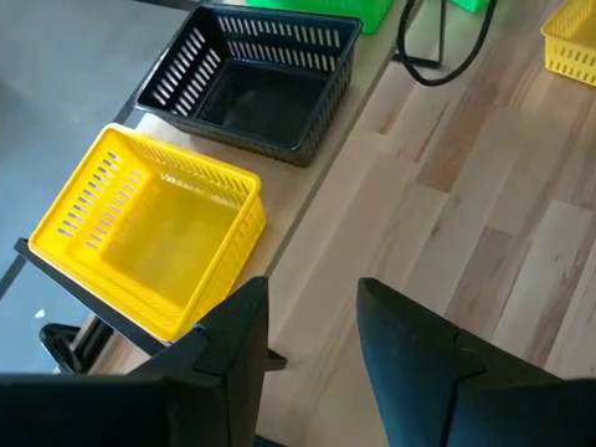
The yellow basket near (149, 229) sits 345 millimeters from the camera.
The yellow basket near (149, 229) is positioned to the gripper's left.
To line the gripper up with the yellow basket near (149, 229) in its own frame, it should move 126 millimeters to the left and 64 millimeters down.
